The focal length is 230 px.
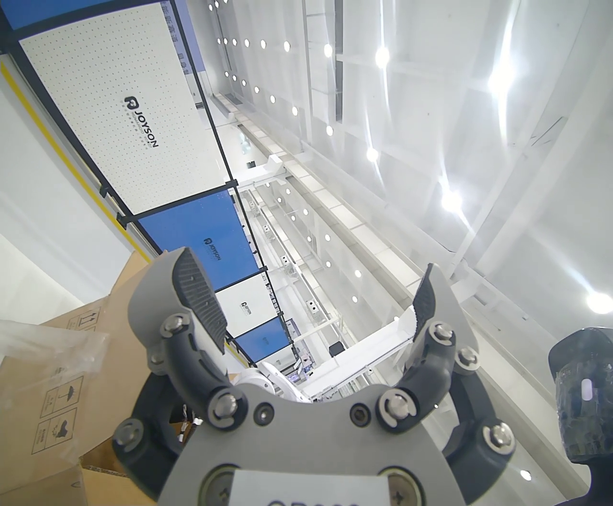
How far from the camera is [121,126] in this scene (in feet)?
5.721

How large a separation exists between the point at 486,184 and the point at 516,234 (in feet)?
4.267

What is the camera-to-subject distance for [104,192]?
6.506 ft

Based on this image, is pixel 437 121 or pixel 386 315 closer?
pixel 437 121

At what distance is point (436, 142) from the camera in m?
5.652

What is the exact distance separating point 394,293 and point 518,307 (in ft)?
11.530

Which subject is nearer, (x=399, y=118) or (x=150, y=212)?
(x=150, y=212)

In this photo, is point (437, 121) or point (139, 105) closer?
point (139, 105)

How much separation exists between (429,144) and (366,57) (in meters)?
3.088

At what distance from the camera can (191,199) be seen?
7.783 ft

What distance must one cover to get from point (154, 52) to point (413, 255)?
7.821 metres

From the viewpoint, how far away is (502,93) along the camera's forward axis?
4054 mm

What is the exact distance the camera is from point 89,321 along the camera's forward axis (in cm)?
30.5

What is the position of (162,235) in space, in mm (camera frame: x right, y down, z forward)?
(-1660, -205, 2474)

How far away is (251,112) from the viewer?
1215.1cm

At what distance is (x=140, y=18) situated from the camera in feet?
4.585

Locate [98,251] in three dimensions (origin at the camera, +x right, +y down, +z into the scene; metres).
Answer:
(-1.604, -0.017, 1.630)
